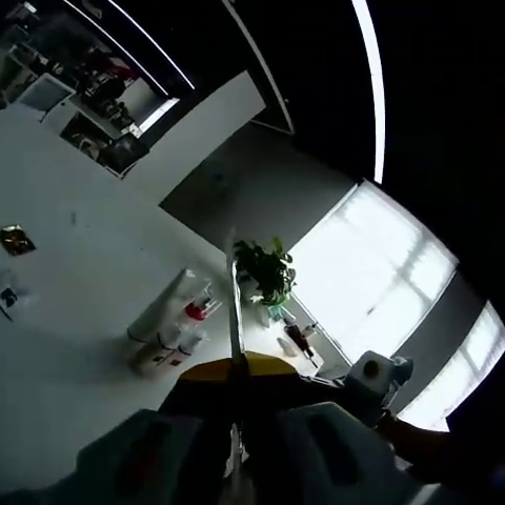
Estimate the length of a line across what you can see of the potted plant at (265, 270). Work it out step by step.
Physical span ≈ 30.8 cm
Edge pixels: (262, 247), (270, 305)
Span in pixels = √((270 − 262)² + (305 − 247)²) = 59 px
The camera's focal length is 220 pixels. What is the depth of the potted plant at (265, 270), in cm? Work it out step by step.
Depth = focal length × physical span ÷ span in pixels = 220 × 30.8 ÷ 59 = 114.8 cm
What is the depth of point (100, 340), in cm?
27.9
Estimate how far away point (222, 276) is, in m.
1.201
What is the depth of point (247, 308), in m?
1.100
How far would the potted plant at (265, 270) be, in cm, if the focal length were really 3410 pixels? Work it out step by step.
Depth = focal length × physical span ÷ span in pixels = 3410 × 30.8 ÷ 59 = 1780.1 cm
